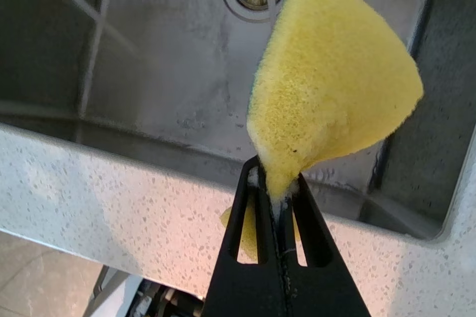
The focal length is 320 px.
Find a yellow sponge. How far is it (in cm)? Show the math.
Location: (337, 93)
Edges: (247, 121), (394, 33)
Size in the image = √((394 − 247)² + (121 − 33)²) = 171 px
True size ≈ 5.4 cm
Distance from the camera = focal length × true size / size in the image = 320 × 5.4 / 171 = 10.1 cm
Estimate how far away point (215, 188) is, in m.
0.289
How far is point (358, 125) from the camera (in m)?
0.101
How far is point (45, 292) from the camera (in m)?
1.356
